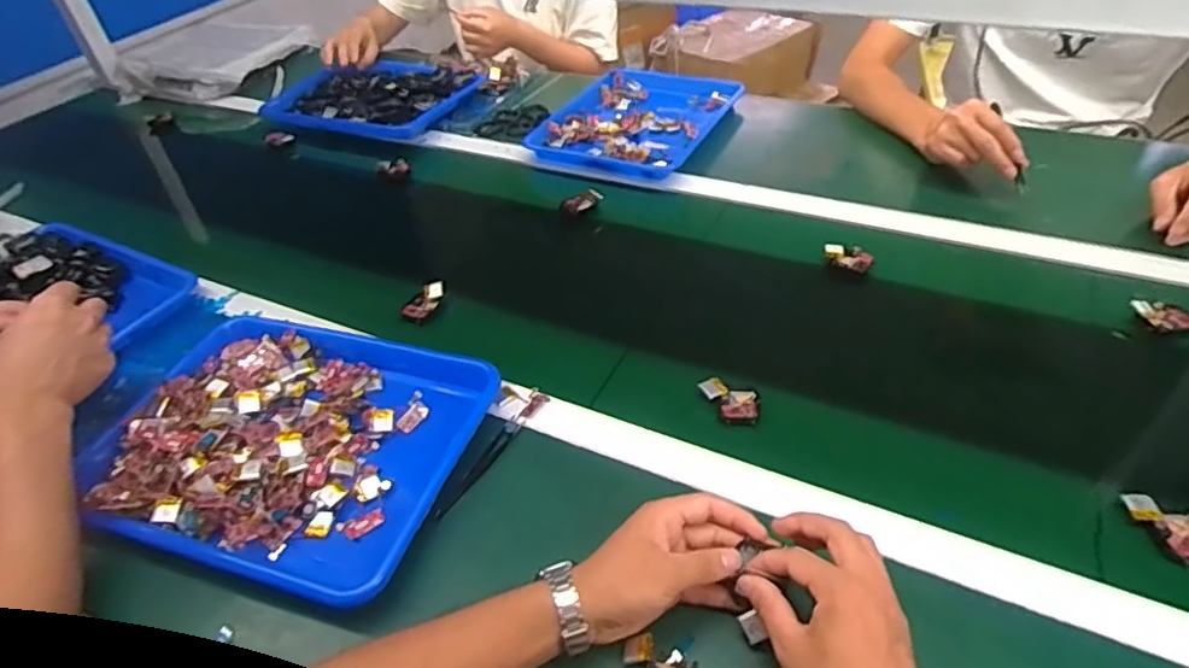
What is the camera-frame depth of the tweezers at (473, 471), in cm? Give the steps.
Edges: (507, 419), (431, 521)
Actual size across the line of sight ≈ 11.3 cm
Size in pixels = √((507 - 431)² + (521 - 419)²) = 127 px
Focal length ≈ 680 px
Depth = focal length · actual size / size in pixels = 680 · 11.3 / 127 = 60.5 cm
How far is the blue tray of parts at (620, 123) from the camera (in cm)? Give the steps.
Edges: (523, 144), (743, 87)
Actual size across the line of sight ≈ 35.7 cm
Size in pixels = √((743 - 523)² + (144 - 87)²) = 227 px
Depth = focal length · actual size / size in pixels = 680 · 35.7 / 227 = 106.9 cm
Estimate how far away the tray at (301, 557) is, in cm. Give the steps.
Edges: (82, 452), (402, 561)
Actual size across the line of sight ≈ 30.9 cm
Size in pixels = √((402 - 82)² + (561 - 452)²) = 338 px
Depth = focal length · actual size / size in pixels = 680 · 30.9 / 338 = 62.2 cm
